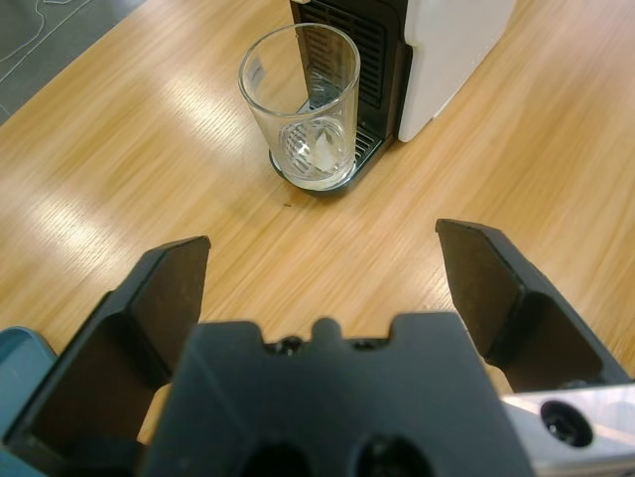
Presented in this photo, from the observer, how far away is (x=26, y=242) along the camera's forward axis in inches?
11.25

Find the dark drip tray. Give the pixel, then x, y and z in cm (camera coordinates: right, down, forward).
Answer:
[365,147], at (3.5, -9.3, 24.9)

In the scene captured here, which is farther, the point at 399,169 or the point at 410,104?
the point at 399,169

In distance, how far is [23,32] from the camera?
174.6cm

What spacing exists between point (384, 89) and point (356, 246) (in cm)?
11.7

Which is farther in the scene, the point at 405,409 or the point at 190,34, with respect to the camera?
the point at 190,34

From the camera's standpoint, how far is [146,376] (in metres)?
0.080

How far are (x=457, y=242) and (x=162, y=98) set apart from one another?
14.24 inches

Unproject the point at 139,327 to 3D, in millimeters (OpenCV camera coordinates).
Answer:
(-47, 18, 74)

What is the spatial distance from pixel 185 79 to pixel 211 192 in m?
0.156

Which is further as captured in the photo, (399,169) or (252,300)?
(399,169)

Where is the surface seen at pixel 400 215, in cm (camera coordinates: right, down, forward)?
(6.6, -3.7, 25.4)

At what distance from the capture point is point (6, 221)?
0.975 feet

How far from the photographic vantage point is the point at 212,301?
248 millimetres

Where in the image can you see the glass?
[301, 104]

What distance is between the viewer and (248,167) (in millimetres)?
286

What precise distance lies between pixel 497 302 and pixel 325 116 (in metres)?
0.139

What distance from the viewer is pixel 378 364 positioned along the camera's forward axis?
5.0 cm

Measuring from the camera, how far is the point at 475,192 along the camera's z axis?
254 mm
